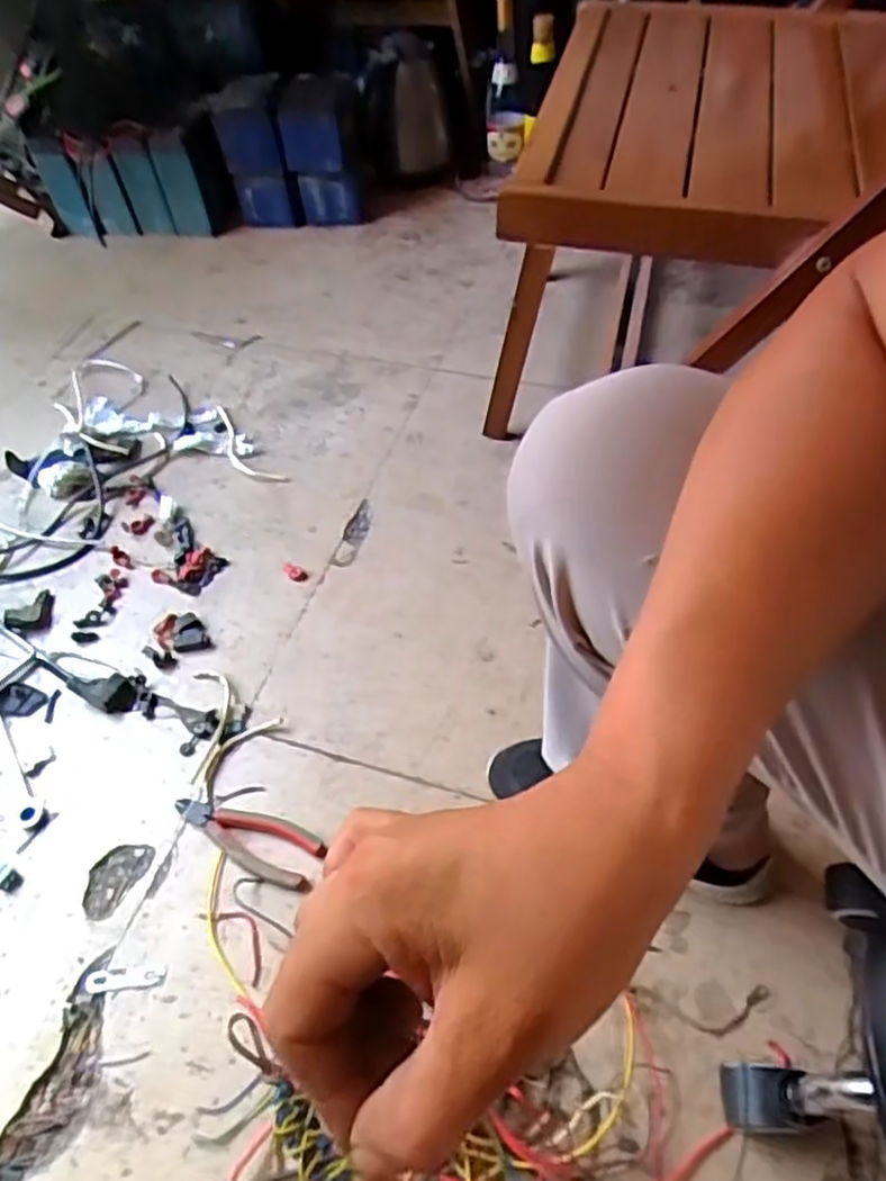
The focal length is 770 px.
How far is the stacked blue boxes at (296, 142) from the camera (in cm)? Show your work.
Edge pixels: (219, 145), (360, 145)
Real span ≈ 23.6 cm
Span in pixels = 360 - 219 = 141 px
Depth = focal length × real span / span in pixels = 770 × 23.6 / 141 = 128.9 cm
